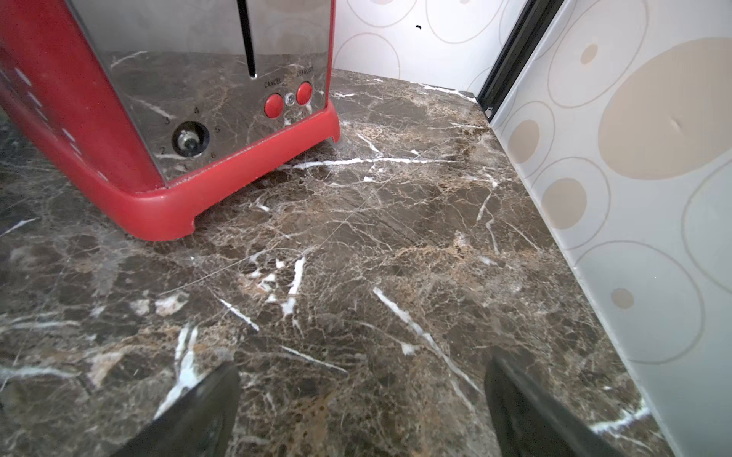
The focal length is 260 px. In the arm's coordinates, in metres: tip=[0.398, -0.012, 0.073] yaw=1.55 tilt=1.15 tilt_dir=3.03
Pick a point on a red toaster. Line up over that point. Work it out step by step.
Red toaster: pixel (166, 97)
Spot straight below the gripper: (345, 397)
Error right in the image ≈ -0.101 m
Error up in the image ≈ 0.097 m
Image right, in the arm's axes = (cos(yaw), sin(yaw)) = (cos(1.55), sin(1.55)) = (0.021, 1.000)
Image up, in the arm's axes = (-sin(yaw), cos(yaw)) = (-1.000, 0.021)
Move = error right × image right + error up × image up = -0.101 × (0.021, 1.000) + 0.097 × (-1.000, 0.021) = (-0.099, -0.099) m
New position = tip + move = (0.398, -0.012) + (-0.099, -0.099) = (0.299, -0.111) m
Length of the move = √((-0.099)² + (-0.099)²) = 0.140 m
Lined up to begin with (within 0.02 m)? 0.140 ≥ 0.02, so no
